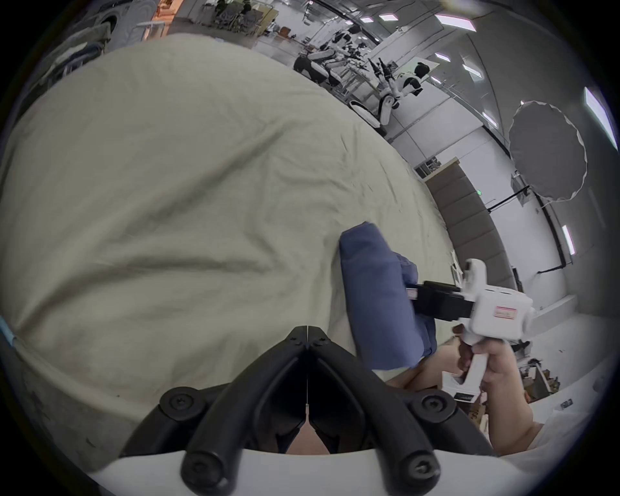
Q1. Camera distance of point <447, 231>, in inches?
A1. Roughly 41.9 in.

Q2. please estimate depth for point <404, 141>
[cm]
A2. Roughly 280.6 cm.

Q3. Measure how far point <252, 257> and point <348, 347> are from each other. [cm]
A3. Around 14.1 cm.

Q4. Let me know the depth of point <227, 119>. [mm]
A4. Close to 204 mm.

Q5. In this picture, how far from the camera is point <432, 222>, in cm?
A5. Roughly 77.1 cm.

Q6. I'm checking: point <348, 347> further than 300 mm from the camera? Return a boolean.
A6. false

